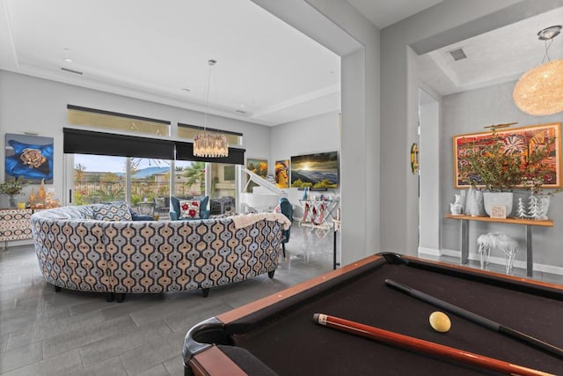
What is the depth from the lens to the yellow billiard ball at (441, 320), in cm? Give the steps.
Edge pixels: (428, 321), (451, 321)
Real span across the line of sight ≈ 7.4 cm
Span in pixels = 451 - 428 = 23 px
Focal length ≈ 250 px
Depth = focal length × real span / span in pixels = 250 × 7.4 / 23 = 80.4 cm
